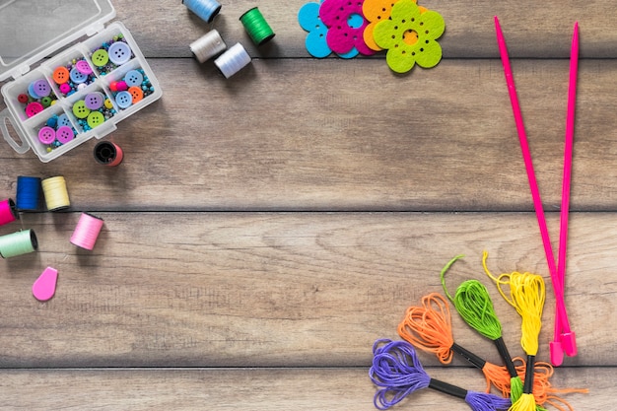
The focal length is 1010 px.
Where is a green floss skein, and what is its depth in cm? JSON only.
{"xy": [483, 321], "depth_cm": 85.2}
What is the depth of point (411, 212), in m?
0.864
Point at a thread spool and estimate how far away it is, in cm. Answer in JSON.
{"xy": [233, 60], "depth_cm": 85.3}
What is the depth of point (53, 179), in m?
0.850
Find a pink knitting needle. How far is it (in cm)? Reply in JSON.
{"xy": [533, 193], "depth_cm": 85.5}
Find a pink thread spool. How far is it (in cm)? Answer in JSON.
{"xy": [87, 231], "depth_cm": 84.9}
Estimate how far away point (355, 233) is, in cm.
86.2
